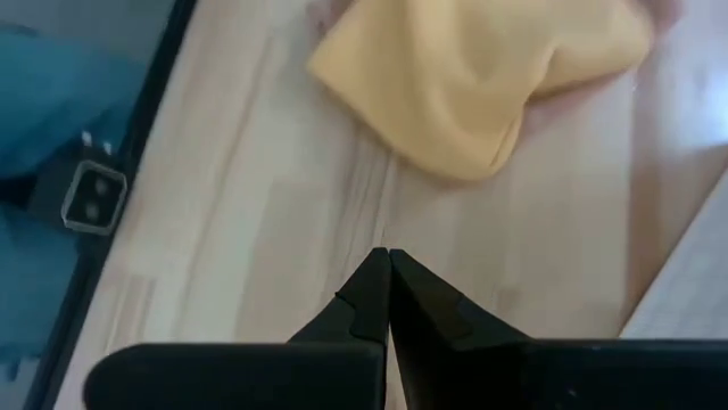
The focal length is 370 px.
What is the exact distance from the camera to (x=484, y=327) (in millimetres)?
62

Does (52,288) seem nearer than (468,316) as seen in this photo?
No

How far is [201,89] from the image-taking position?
30.9 cm

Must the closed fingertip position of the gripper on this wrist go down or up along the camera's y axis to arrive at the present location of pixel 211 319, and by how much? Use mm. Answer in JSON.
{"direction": "down", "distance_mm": 64}

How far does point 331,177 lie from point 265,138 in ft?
0.208

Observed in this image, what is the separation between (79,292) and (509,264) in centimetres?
32.1

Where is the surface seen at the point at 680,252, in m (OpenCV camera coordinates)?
(0.242, 0.035, 0.277)

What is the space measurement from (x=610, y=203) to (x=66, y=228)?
1.272ft

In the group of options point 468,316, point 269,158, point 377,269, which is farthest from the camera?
point 269,158

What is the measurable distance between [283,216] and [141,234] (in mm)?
110

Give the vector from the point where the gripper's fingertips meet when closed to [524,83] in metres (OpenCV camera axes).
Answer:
(0.096, -0.099, 0.131)

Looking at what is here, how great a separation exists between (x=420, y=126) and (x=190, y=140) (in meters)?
0.184

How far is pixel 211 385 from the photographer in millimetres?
34

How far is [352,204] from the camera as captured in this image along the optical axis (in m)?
0.287

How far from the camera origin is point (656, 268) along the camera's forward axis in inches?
10.83

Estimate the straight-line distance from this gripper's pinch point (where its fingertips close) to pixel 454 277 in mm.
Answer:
178

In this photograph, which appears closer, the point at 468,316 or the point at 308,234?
the point at 468,316

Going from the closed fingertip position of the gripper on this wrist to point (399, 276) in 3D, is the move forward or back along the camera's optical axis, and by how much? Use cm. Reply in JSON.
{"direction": "back", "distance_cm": 2.4}

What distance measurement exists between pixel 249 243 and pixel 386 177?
0.117 metres

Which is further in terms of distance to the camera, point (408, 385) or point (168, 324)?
point (168, 324)

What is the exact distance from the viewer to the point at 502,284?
0.896 ft

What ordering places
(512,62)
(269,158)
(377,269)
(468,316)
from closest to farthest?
(468,316) < (377,269) < (512,62) < (269,158)

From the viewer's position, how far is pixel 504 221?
0.929 ft

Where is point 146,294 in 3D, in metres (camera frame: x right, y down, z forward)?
(-0.160, 0.065, 0.272)

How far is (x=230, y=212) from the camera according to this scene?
0.937ft

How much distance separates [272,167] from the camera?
294 millimetres

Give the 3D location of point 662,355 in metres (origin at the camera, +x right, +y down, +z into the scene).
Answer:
(0.028, 0.014, 0.034)
